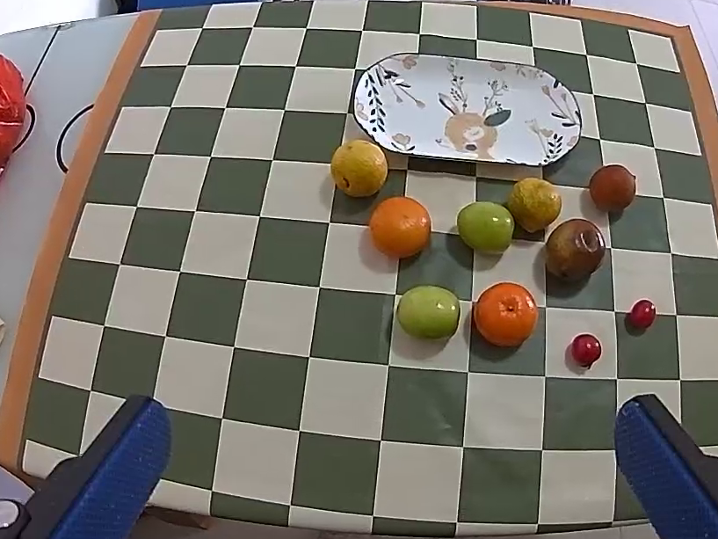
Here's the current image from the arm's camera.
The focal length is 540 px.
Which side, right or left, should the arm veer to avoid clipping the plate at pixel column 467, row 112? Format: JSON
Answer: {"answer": "left"}
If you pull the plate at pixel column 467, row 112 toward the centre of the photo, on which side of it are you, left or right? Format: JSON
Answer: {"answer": "left"}
